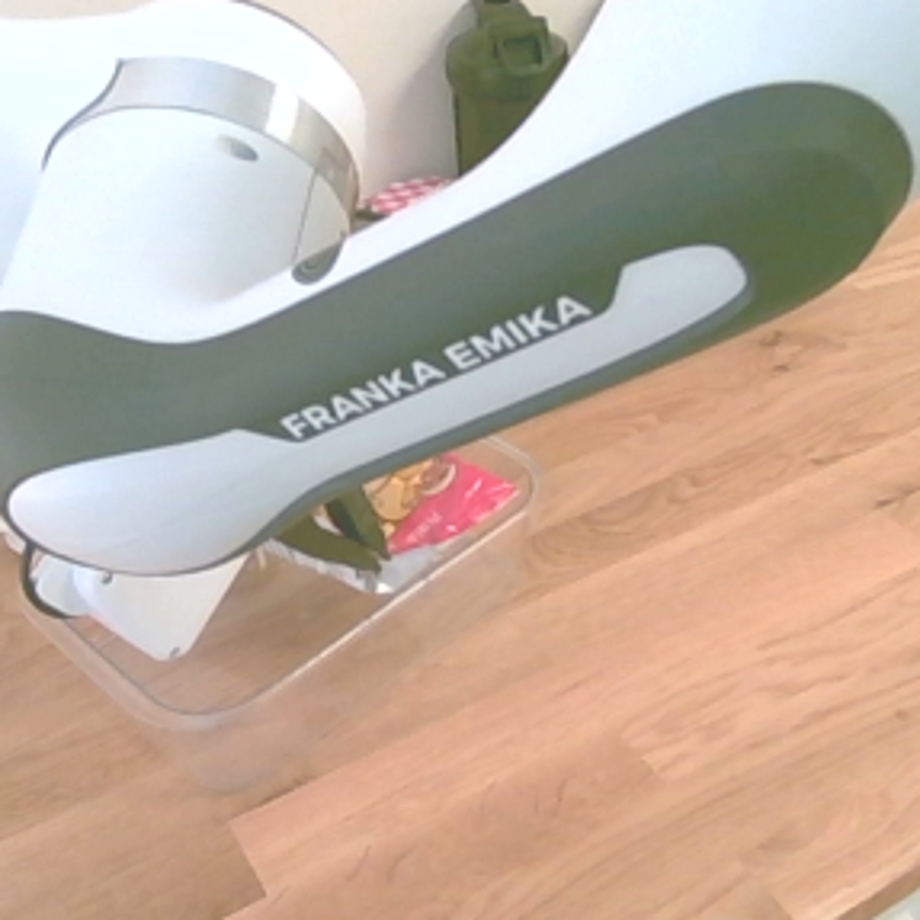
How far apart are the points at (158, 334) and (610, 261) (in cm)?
11.9
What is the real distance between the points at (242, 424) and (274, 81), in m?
0.120
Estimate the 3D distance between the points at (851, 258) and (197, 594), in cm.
34.9
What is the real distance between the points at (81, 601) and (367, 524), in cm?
16.4
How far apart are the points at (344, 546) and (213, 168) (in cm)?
29.8
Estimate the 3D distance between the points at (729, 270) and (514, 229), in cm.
4.5
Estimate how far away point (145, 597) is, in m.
0.520
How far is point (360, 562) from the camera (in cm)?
63.2
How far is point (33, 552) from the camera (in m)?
0.490
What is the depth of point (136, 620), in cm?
52.0
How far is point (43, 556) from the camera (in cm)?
49.3
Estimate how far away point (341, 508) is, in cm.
60.8
